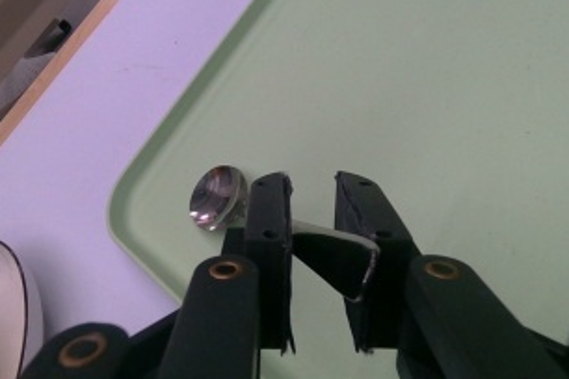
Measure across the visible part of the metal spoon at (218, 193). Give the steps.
True span ≈ 3.5 cm
Edges: (213, 232), (223, 166)
Apparent span = √((223 − 213)² + (232 − 166)²) = 67 px
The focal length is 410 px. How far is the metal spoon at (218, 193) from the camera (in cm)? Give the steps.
Distance = focal length × true span ÷ apparent span = 410 × 3.5 ÷ 67 = 21.4 cm
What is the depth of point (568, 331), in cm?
13.0
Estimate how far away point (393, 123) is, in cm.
19.4
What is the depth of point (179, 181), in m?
0.242
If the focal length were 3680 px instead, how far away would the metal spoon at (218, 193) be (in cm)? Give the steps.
Distance = focal length × true span ÷ apparent span = 3680 × 3.5 ÷ 67 = 192.2 cm
